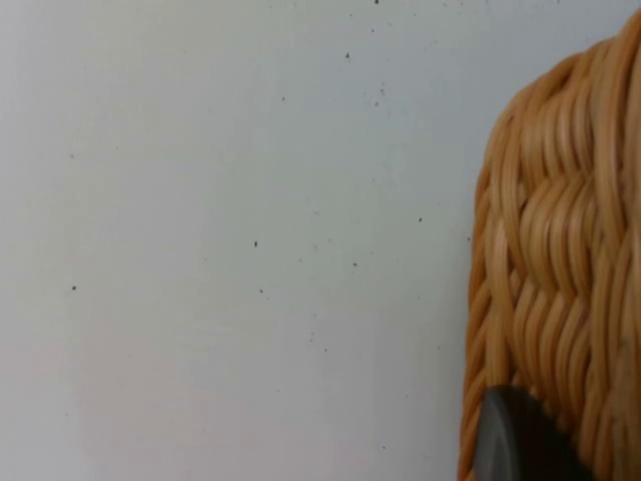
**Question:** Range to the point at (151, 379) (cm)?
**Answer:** ~18.4 cm.

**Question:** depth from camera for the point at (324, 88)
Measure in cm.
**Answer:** ~20.3 cm.

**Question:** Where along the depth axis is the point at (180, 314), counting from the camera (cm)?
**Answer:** ~18.7 cm.

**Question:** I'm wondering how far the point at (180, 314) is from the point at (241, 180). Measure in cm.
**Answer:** ~4.6 cm.

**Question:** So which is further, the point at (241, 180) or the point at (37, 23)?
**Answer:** The point at (241, 180).

